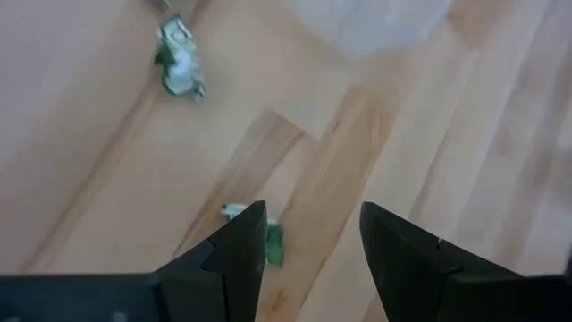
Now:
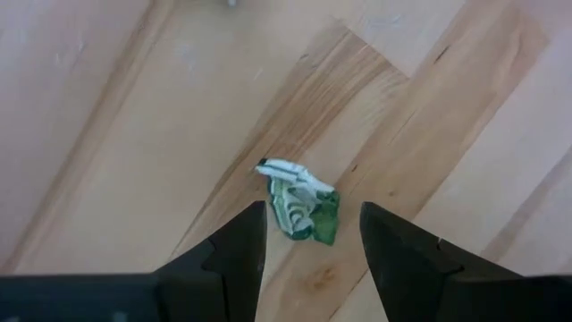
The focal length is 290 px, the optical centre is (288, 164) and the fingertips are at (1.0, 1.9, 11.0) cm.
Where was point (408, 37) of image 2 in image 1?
[315, 115]
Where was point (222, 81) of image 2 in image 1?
[188, 152]
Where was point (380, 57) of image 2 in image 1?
[298, 129]
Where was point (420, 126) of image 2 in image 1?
[331, 172]
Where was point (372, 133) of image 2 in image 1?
[299, 178]
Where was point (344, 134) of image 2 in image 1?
[280, 182]
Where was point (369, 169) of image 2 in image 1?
[301, 207]
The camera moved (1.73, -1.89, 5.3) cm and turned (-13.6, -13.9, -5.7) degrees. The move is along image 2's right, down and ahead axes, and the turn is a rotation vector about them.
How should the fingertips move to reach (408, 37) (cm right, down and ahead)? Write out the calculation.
Same point in image 1: (315, 115)
Lens distortion: small
With the camera's turn undone = (315, 115) rotated by (13.6, 13.9, 5.7) degrees = (404, 41)
Parallax in x = 404 - 408 = -4 px, too small to triangulate
Depth by eye ~ 14.6 cm
Right of the camera = (x - centre x) * depth / focal length = (408 - 288) * 14.6 / 290 = 6.0 cm
Down from the camera = (y - centre y) * depth / focal length = (37 - 164) * 14.6 / 290 = -6.4 cm
From the fingertips = (right, down, depth) - fingertips = (6.0, -6.4, 14.6) - (1.0, 1.9, 11.0) = (5.0, -8.3, 3.6) cm
Between the fingers? no
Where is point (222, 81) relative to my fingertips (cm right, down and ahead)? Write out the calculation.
Same point in image 1: (188, 152)
Lens distortion: small
With the camera's turn undone = (188, 152) rotated by (13.6, 13.9, 5.7) degrees = (265, 77)
Parallax in x = 265 - 222 = 43 px
Pixels from centre = 265 - 288 = -23 px
Depth = (focal length * move right - pixels from centre * move ahead) / parallax = (290 * 1.73 - (-23) * 5.3) / 43 = (501.7 - (-121.9)) / 43 = 623.6 / 43 = 14.5 cm
Right of the camera = (x - centre x) * depth / focal length = (222 - 288) * 14.5 / 290 = -3.3 cm
Down from the camera = (y - centre y) * depth / focal length = (81 - 164) * 14.5 / 290 = -4.2 cm
From the fingertips = (right, down, depth) - fingertips = (-3.3, -4.2, 14.5) - (1.0, 1.9, 11.0) = (-4.3, -6.1, 3.5) cm
Between the fingers? no
